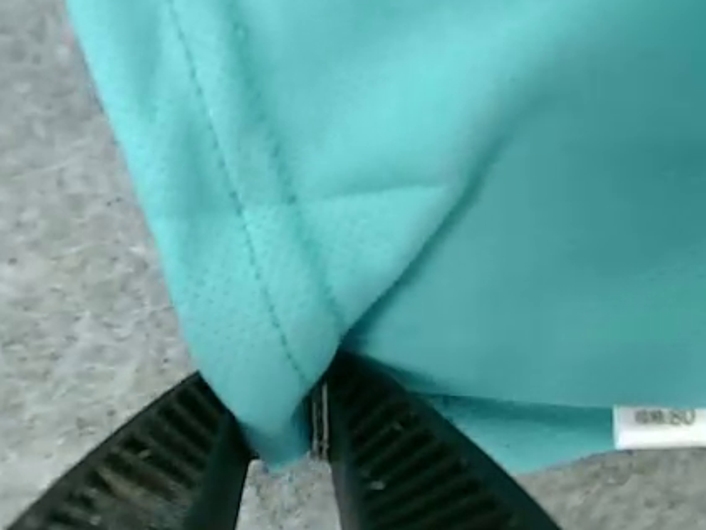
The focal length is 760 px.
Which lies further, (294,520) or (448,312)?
(294,520)

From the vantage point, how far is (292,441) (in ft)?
0.379

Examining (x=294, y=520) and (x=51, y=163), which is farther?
(x=294, y=520)

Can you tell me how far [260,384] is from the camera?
109 millimetres

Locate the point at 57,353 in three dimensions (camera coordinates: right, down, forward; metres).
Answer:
(-0.046, 0.014, 0.118)

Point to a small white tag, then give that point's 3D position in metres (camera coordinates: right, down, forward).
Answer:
(659, 425), at (0.045, 0.024, 0.117)

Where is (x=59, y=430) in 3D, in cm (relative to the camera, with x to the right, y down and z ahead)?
(-4.8, 2.7, 12.4)

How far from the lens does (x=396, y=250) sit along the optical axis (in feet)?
0.347

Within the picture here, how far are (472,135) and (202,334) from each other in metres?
0.046

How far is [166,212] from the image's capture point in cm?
10.0

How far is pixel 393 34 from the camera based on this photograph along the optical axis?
94mm

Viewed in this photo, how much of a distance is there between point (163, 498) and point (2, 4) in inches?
2.54

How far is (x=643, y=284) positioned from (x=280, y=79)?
0.190 feet

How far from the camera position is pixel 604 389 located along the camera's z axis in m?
0.115

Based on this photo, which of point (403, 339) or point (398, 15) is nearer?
point (398, 15)

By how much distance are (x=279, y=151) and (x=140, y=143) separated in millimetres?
18

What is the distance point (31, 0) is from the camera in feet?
0.309

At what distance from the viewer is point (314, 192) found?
0.336 feet
